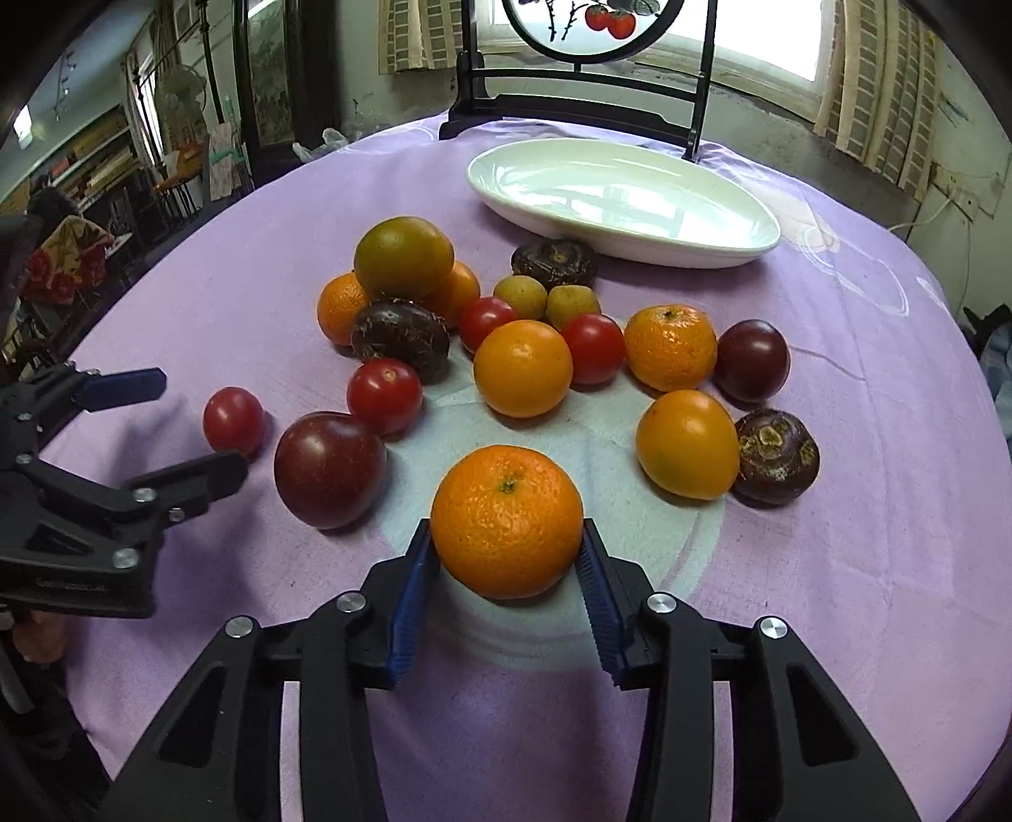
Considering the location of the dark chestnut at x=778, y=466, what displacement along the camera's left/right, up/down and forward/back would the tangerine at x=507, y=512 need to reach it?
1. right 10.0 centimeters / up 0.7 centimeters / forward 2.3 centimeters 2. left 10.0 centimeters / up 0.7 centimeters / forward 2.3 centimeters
1
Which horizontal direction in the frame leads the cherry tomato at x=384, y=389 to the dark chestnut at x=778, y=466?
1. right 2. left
1
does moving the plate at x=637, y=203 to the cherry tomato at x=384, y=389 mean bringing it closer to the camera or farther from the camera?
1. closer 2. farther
1
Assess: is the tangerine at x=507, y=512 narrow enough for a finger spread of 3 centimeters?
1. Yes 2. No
2
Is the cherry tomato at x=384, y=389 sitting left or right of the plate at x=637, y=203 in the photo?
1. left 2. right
1
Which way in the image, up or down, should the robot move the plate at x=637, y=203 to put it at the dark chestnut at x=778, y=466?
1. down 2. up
1
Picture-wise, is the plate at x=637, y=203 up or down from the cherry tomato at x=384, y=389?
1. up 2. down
1
